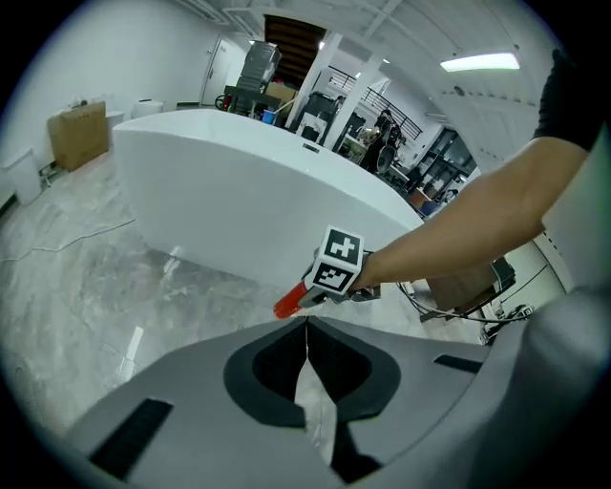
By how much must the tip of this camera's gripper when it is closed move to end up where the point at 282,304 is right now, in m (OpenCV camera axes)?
(-0.068, 0.107, 0.269)

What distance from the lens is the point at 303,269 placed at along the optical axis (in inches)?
23.88

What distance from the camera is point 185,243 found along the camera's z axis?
19.53 inches

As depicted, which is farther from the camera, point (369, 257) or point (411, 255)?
point (369, 257)

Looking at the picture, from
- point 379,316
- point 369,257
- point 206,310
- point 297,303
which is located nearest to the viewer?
point 369,257

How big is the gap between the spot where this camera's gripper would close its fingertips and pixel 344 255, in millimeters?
110

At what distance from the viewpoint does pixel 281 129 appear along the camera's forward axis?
730 mm

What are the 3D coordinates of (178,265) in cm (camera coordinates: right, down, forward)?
(-59.0, 8.9, 54.7)

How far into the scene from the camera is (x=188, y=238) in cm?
47.6

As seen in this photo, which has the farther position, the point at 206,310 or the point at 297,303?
the point at 206,310

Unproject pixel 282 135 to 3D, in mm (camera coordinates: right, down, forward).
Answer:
(-131, -667, 736)

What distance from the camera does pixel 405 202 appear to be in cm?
85.7

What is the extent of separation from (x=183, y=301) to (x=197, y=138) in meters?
0.590

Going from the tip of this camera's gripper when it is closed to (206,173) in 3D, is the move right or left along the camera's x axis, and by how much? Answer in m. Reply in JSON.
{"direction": "left", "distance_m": 0.254}

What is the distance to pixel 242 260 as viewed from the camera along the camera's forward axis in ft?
1.864

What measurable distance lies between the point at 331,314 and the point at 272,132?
1107mm

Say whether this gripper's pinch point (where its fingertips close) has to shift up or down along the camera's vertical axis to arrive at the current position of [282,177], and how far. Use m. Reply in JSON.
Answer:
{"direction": "up", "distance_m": 0.216}

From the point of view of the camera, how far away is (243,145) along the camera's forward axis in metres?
0.284

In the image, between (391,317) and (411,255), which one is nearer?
(411,255)

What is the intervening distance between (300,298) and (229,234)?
0.323 metres

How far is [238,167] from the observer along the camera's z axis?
11.72 inches

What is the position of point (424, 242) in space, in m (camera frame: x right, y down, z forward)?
(0.169, -0.006, 0.168)

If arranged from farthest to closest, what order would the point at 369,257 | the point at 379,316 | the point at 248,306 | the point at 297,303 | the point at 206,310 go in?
the point at 379,316, the point at 248,306, the point at 206,310, the point at 297,303, the point at 369,257

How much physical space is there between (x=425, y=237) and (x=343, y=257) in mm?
123

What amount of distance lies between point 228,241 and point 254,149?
1.067 feet

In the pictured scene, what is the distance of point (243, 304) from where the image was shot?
58.7 centimetres

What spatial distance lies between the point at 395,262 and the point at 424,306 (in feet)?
4.829
